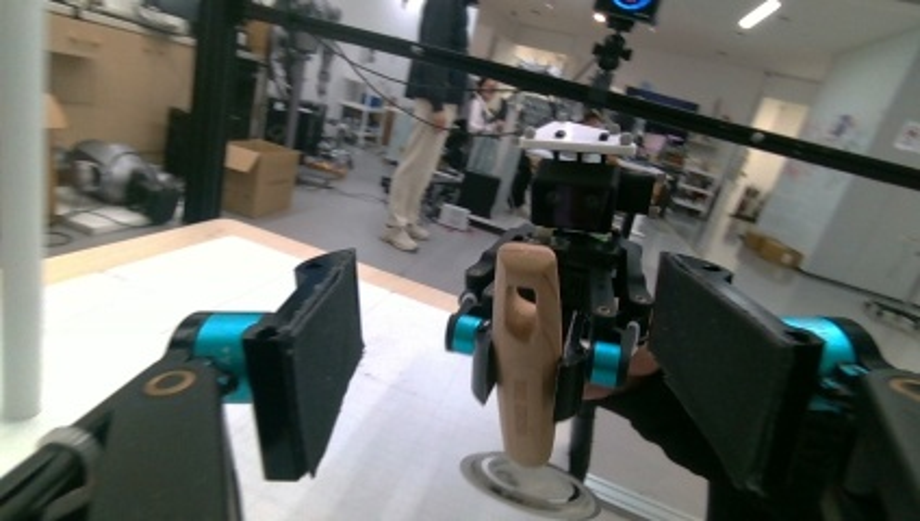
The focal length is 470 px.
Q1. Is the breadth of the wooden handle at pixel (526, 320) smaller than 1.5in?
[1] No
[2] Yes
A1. [2] Yes

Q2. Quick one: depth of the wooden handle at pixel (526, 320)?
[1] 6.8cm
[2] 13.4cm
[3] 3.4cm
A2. [2] 13.4cm

